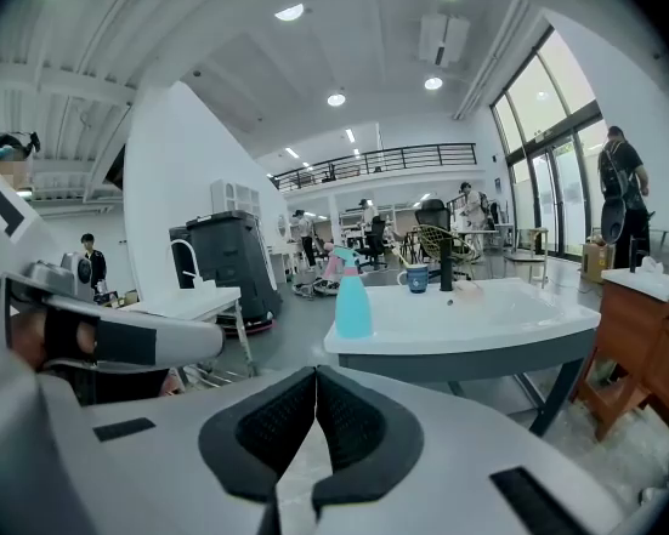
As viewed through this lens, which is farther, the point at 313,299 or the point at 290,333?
the point at 313,299

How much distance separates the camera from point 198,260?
1.28 m

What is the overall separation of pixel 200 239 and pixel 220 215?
272 millimetres

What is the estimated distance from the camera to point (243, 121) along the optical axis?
4485 mm

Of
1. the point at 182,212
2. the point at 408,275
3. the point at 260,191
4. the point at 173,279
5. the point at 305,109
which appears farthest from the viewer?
the point at 305,109

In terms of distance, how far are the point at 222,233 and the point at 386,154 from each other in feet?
19.19

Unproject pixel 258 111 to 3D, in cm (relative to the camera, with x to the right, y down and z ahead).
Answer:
(-218.2, -475.5, 427.8)

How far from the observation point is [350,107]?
4.54m

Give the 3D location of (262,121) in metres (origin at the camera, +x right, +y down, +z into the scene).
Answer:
(-2.139, -4.607, 4.637)

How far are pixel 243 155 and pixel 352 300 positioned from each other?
422.4 centimetres

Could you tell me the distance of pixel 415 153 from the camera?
16.560 feet

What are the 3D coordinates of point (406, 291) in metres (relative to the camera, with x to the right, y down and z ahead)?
(0.261, 0.086, 0.645)

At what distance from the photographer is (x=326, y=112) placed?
182.54 inches

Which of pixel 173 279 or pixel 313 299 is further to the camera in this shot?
pixel 313 299

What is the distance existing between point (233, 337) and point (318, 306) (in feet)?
3.07

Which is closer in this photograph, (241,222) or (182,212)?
(241,222)

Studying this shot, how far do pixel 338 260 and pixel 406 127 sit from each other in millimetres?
6647

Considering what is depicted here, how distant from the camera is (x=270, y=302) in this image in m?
1.59

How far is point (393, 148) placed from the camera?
16.730 feet

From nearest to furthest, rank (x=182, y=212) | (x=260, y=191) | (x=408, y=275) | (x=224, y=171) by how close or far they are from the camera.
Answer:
(x=408, y=275)
(x=182, y=212)
(x=224, y=171)
(x=260, y=191)

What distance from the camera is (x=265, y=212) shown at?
379.1 cm

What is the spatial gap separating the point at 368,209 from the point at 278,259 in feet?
8.70

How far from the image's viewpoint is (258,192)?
3403 millimetres
